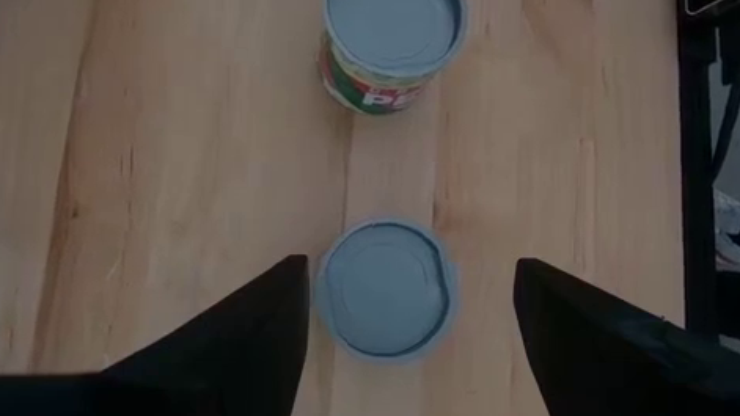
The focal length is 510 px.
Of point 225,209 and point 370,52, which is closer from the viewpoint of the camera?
point 370,52

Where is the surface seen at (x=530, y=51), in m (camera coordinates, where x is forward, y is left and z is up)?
(0.290, -0.092, 0.091)

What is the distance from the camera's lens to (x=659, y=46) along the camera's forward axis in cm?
30.3

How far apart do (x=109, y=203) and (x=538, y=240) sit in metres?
0.220

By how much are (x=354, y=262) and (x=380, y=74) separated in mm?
84

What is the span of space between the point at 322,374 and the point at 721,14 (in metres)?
0.293

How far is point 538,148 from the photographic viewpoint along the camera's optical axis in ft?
0.928

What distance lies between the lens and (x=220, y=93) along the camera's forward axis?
0.260 metres

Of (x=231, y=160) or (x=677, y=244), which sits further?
(x=677, y=244)

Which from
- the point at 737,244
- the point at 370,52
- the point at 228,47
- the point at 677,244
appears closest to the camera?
the point at 370,52

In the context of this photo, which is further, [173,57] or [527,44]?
[527,44]

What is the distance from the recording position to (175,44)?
0.851 feet

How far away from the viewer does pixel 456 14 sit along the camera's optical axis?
22.7 cm

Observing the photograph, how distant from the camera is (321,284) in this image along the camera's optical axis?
22.4cm

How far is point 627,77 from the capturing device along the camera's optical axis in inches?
11.69

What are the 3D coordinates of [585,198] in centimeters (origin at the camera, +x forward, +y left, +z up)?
(28.3, -12.1, 0.5)

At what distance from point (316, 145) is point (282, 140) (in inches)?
0.70

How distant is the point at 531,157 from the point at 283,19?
0.155 meters

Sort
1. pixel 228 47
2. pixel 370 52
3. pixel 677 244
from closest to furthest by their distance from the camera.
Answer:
1. pixel 370 52
2. pixel 228 47
3. pixel 677 244

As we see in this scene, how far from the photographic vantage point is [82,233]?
0.793 feet

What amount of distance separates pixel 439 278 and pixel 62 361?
0.177 metres

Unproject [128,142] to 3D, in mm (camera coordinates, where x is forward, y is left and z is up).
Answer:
(250, 119, 33)

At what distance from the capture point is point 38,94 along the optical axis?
246 millimetres
